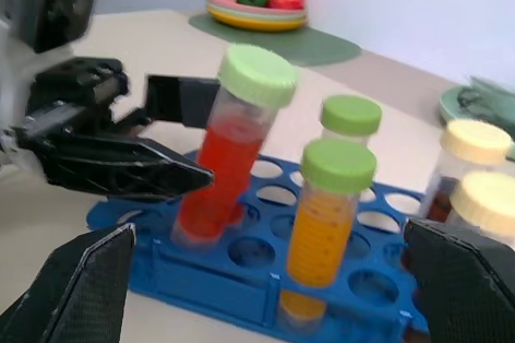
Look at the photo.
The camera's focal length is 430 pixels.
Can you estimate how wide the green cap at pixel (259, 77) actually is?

About 3.4 cm

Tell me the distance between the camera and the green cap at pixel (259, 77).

About 17.8 cm

